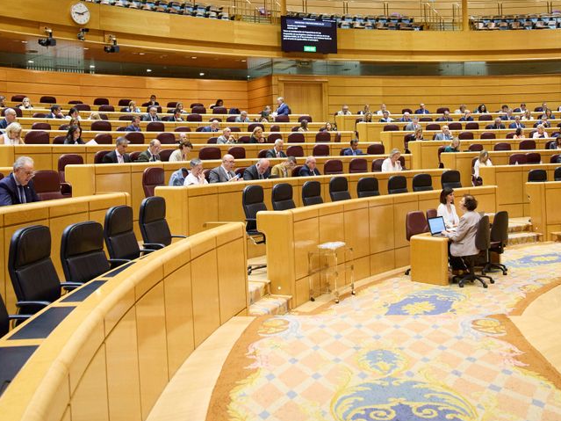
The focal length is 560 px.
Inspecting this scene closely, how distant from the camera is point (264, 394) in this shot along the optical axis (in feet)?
9.89

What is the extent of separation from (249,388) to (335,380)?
504mm

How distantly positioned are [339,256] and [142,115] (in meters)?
6.50

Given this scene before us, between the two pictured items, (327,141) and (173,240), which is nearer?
(173,240)

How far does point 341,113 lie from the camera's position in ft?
45.7

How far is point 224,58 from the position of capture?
48.5ft

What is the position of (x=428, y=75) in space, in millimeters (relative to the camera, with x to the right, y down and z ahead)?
(4481, -4083, 16661)

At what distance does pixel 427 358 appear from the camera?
3.56 m

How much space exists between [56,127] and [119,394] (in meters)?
8.06

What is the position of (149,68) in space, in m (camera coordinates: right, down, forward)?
(-3.61, -3.94, 15.36)

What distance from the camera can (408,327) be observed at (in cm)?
422

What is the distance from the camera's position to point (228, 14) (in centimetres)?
1511

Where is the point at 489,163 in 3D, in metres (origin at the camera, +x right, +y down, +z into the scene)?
(3.47, -0.79, 9.18)

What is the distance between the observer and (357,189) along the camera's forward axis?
284 inches

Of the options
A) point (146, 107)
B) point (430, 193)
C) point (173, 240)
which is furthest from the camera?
point (146, 107)

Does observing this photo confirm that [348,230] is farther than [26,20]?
No

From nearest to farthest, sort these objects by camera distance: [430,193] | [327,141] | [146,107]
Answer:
[430,193], [327,141], [146,107]

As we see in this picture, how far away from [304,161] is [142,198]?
10.3 feet

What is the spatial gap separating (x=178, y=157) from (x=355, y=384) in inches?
185

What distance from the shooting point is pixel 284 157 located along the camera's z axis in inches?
340

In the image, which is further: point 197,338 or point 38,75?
point 38,75

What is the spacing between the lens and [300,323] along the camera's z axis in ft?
14.0

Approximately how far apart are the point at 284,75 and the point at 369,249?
32.2 feet
